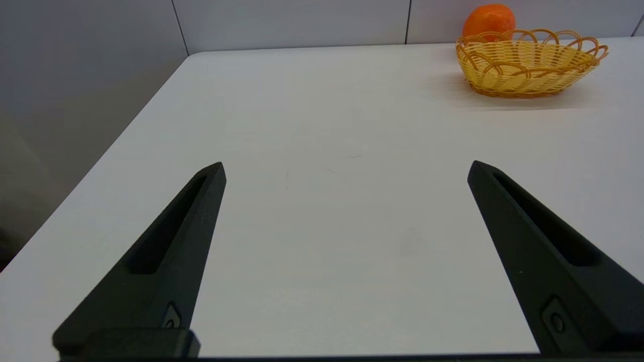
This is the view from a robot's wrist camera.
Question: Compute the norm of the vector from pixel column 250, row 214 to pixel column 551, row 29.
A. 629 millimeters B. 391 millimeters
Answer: A.

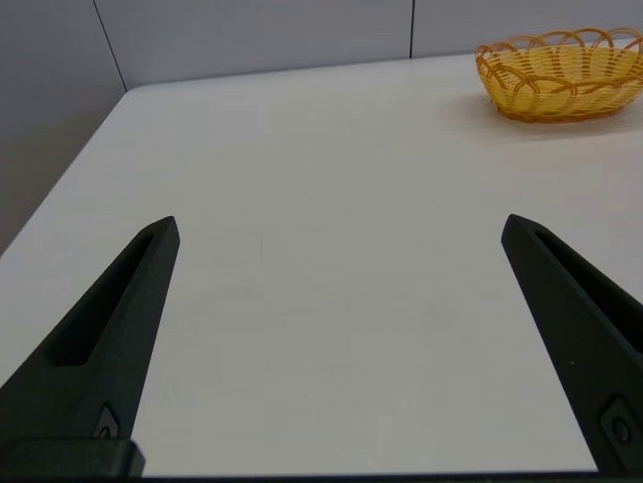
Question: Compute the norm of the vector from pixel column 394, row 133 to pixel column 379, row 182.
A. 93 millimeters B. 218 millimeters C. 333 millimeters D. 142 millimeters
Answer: A.

